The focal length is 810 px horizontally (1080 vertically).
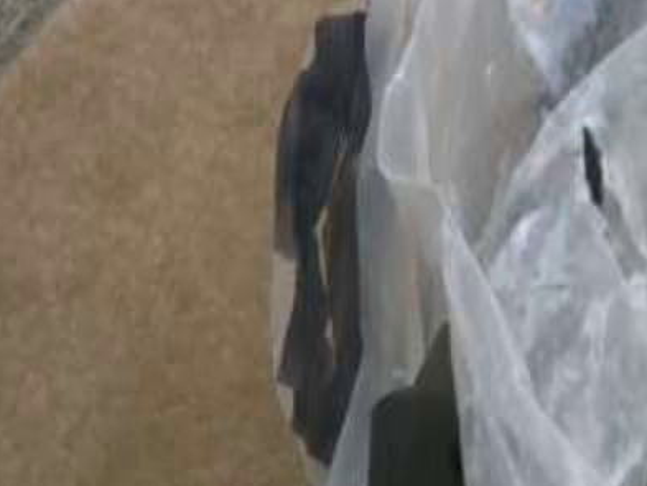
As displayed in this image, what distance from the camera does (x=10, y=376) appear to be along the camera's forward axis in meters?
0.381

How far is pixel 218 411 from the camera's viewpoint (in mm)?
398

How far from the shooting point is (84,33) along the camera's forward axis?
50.1 centimetres

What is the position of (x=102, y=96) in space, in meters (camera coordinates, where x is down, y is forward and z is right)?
(-0.060, 0.481, -0.122)

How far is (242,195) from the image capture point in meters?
0.471

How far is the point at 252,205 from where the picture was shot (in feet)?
1.539

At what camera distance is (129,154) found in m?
0.464

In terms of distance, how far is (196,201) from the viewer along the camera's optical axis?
0.461 meters

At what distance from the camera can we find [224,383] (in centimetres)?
40.7

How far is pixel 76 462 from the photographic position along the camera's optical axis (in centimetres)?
36.7
